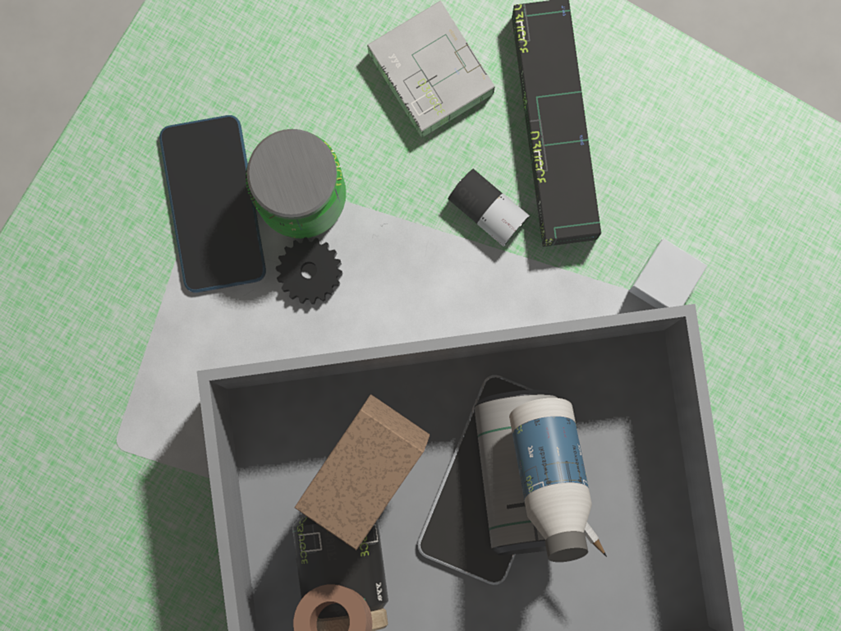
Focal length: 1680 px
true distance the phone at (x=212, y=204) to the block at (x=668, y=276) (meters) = 0.38
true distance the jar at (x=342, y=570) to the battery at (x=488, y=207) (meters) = 0.31
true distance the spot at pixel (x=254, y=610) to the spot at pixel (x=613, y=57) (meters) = 0.55
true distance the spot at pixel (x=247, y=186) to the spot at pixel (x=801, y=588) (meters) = 0.55
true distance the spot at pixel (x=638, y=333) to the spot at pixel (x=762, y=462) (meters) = 0.15
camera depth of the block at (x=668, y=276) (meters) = 1.36
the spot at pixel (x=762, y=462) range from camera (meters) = 1.38
